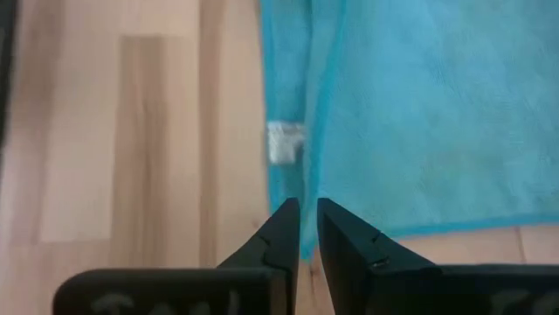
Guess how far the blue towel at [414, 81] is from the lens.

168 mm

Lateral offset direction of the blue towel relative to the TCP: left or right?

right

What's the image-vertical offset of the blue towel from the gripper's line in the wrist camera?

up by 40 mm

